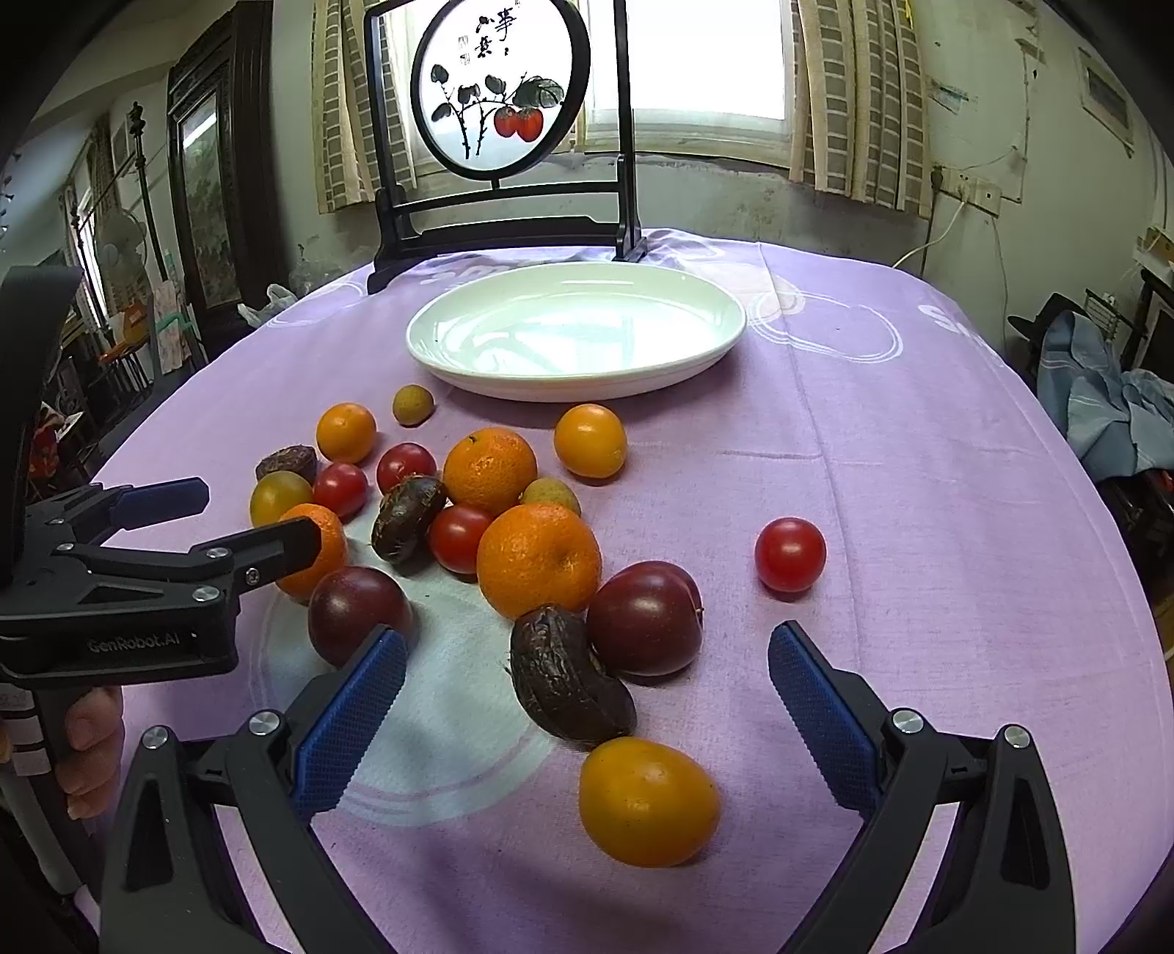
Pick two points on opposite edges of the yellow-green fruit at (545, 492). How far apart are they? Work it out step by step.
Real size ~ 2.2 cm
Opposite edges: (526, 488), (576, 499)
Size in the image = sqrt((576 - 526)**2 + (499 - 488)**2) = 51 px
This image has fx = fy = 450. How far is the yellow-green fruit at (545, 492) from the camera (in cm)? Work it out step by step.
Depth = focal length * real size / size in the image = 450 * 2.2 / 51 = 19.4 cm
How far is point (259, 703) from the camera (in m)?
0.136
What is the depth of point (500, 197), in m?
0.470
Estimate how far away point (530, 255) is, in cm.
53.0
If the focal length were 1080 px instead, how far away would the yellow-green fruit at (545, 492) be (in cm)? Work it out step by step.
Depth = focal length * real size / size in the image = 1080 * 2.2 / 51 = 46.6 cm
